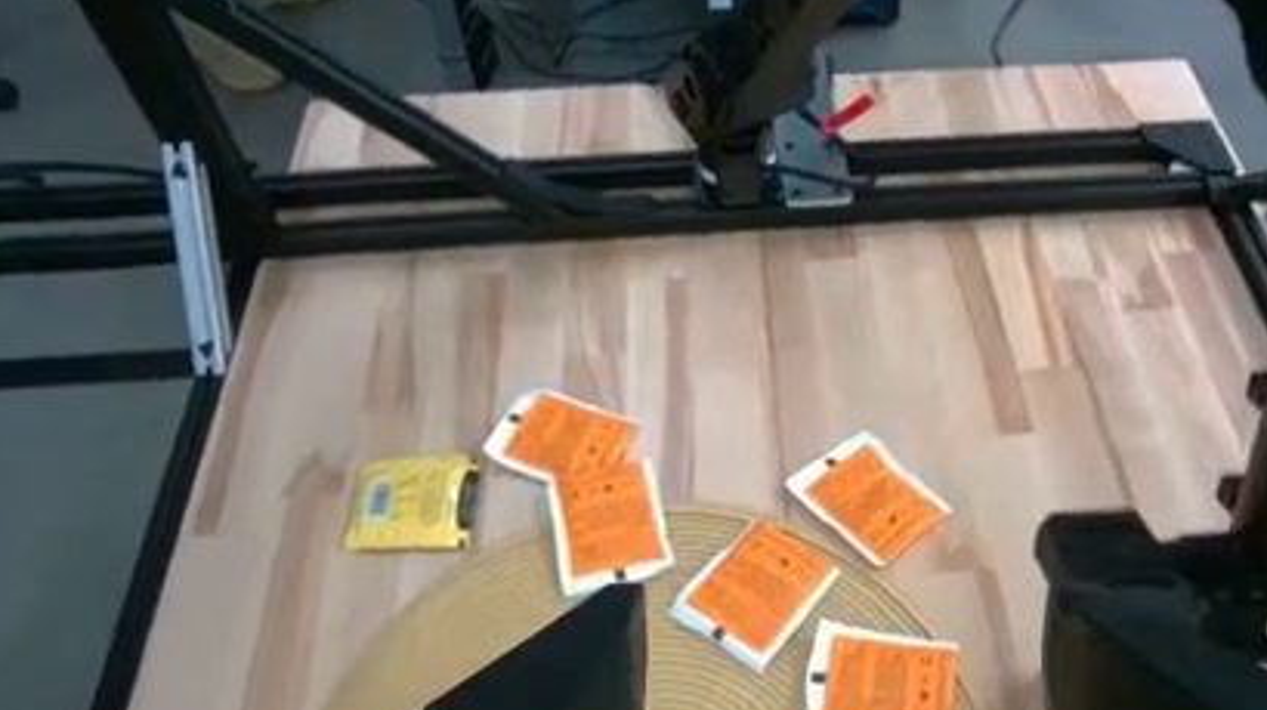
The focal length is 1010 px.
- Which side of the frame should the arm head for if it wants to avoid the orange-edged tea packet @ (854, 486): right or left? Format: JSON
- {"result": "left"}
- After spinning the image a half circle, would the orange-edged tea packet @ (854, 486) lie right or left of centre? Format: JSON
- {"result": "left"}
